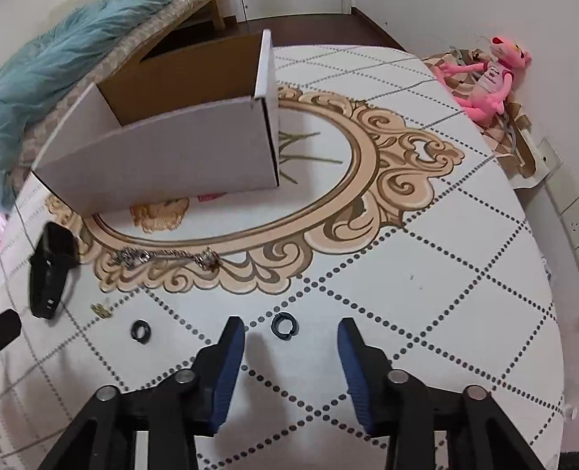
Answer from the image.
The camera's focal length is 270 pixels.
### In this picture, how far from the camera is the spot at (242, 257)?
Roughly 0.159 m from the viewpoint.

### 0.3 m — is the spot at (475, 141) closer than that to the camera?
yes

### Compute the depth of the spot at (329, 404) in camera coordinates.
About 0.114 m from the camera.

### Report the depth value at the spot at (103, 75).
0.511 m, roughly.

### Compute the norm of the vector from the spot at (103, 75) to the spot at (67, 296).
0.684 m

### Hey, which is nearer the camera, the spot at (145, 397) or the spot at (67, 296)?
The nearer one is the spot at (145, 397).

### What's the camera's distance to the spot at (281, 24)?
Around 1.601 m.

